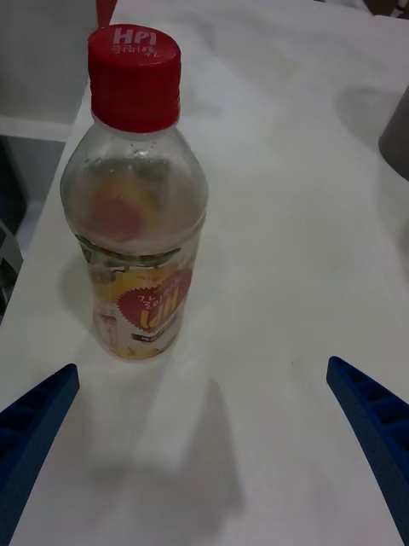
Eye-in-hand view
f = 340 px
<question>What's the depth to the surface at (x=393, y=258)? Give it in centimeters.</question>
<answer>approx. 36.4 centimetres</answer>
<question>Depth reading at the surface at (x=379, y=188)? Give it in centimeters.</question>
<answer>approx. 43.2 centimetres</answer>
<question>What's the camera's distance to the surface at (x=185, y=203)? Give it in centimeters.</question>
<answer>approx. 14.0 centimetres</answer>
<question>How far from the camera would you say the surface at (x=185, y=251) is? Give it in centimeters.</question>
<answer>approx. 16.0 centimetres</answer>
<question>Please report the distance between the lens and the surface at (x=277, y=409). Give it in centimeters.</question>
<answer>approx. 25.1 centimetres</answer>
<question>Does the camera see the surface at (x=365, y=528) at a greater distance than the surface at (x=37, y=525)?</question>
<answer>yes</answer>
